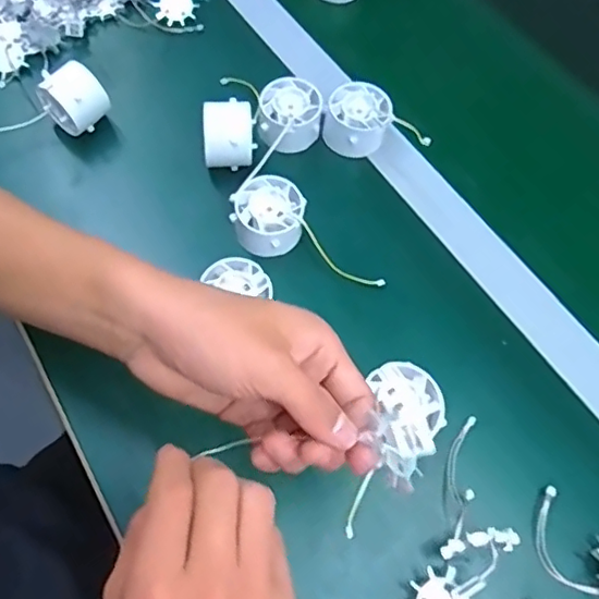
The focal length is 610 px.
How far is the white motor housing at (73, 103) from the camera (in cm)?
49.7
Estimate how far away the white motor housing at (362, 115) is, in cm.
49.6
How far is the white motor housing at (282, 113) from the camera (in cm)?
49.7
